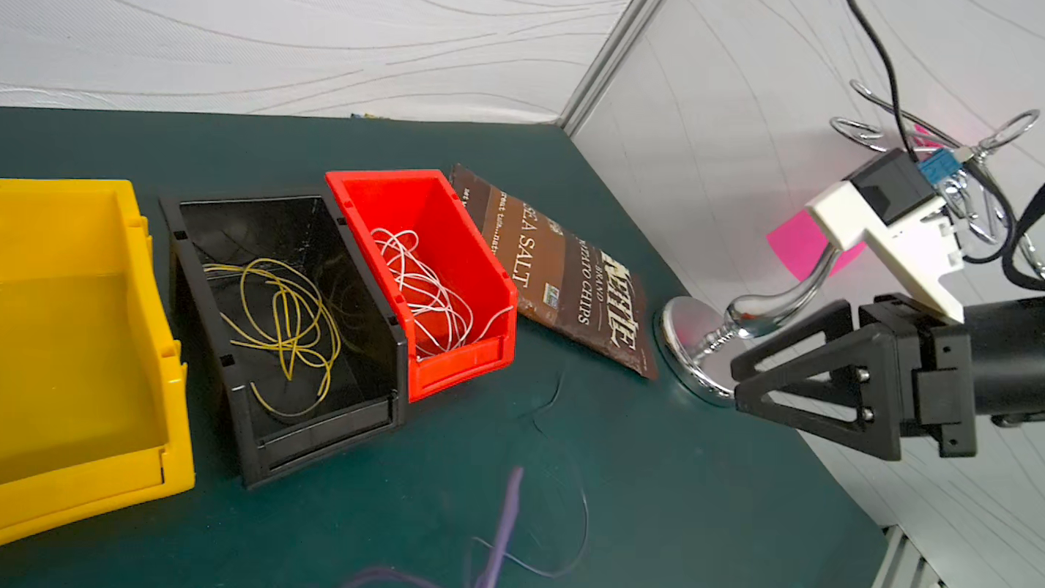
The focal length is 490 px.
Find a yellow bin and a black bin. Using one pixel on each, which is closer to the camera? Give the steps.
Yellow bin: at (15, 415), depth ≈ 28.6 cm
Black bin: at (293, 229), depth ≈ 39.4 cm
Compare the depths: 28.6 < 39.4
Closer: yellow bin
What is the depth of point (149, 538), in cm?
28.7
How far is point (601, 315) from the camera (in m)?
0.557
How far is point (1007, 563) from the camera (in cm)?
57.1
